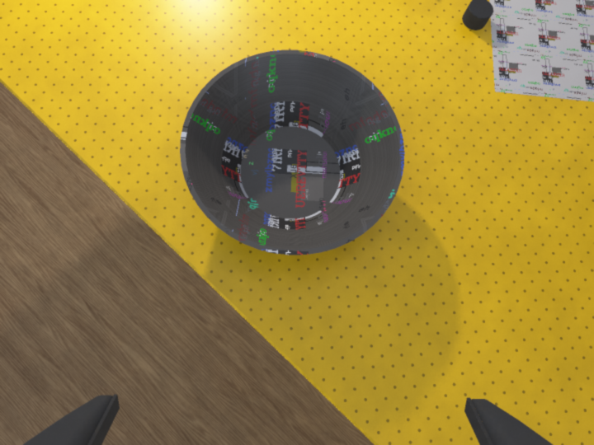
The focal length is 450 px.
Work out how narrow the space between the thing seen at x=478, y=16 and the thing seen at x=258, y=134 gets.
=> 198 millimeters
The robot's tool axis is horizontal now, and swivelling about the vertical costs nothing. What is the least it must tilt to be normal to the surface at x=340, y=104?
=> 38 degrees
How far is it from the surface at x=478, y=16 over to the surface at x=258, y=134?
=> 307 millimeters
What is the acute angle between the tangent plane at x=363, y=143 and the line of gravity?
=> 38 degrees
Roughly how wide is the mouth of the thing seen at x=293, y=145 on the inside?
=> 206 millimeters
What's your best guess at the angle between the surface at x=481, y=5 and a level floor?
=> 0 degrees
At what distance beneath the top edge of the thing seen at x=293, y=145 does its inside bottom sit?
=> 64 millimeters
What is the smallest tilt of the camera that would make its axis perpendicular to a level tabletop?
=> 17 degrees
